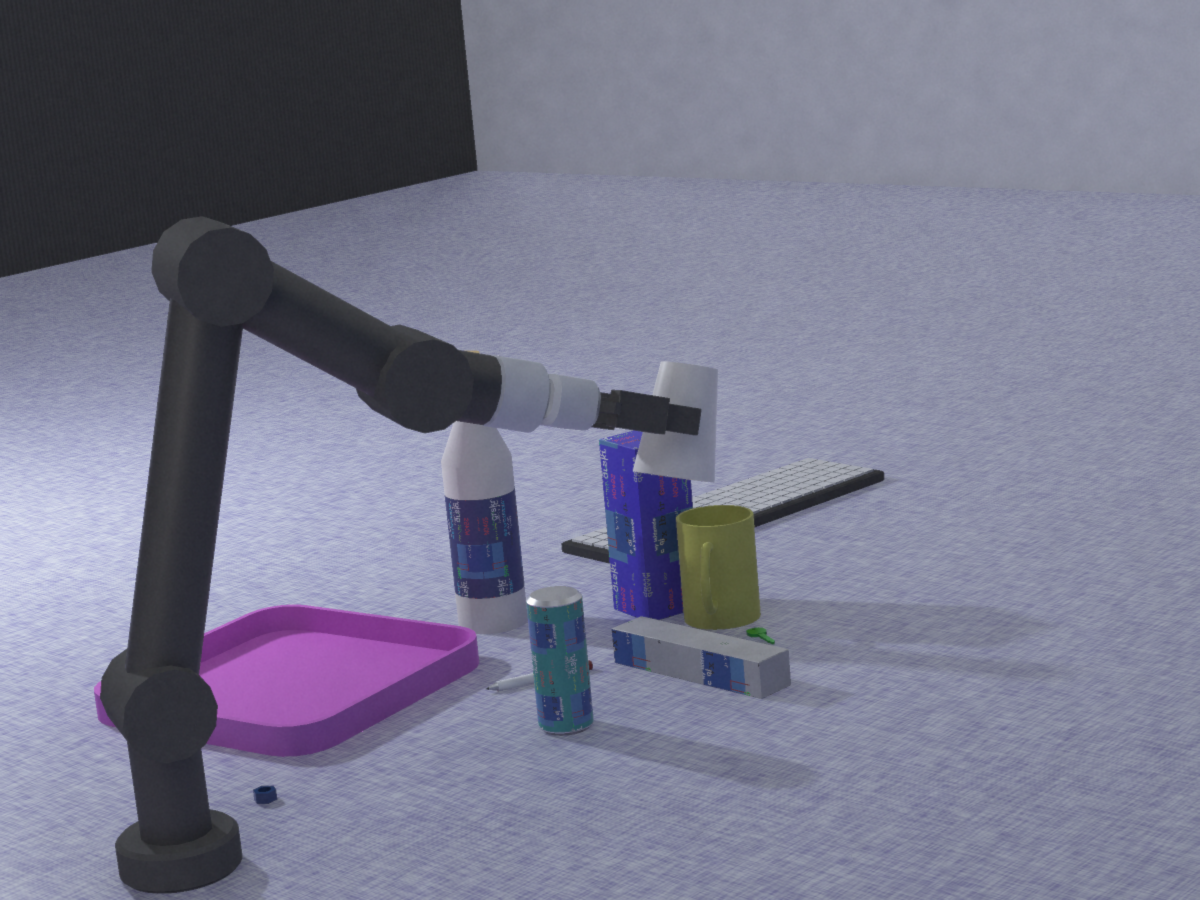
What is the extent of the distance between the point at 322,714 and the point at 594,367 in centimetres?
154.1

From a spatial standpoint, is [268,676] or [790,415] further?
[790,415]

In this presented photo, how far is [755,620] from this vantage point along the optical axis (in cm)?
253.9

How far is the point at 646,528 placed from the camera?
2.542 meters

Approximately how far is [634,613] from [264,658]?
399 mm

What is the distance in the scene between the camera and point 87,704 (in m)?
2.468

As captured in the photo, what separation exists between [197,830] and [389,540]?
98.3cm

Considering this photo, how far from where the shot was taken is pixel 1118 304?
155.66 inches

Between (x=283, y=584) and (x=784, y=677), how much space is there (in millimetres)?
741

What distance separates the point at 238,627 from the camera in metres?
2.602

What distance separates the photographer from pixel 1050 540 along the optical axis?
8.944 ft

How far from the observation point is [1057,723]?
218.4cm

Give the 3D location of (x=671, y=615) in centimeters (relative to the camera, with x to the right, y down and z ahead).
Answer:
(7.7, 17.8, 257.9)

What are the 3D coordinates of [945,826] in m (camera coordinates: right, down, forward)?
(0.286, 0.312, 1.985)

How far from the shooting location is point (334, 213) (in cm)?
578.3

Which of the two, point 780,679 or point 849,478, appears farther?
point 849,478

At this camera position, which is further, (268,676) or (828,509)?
(828,509)
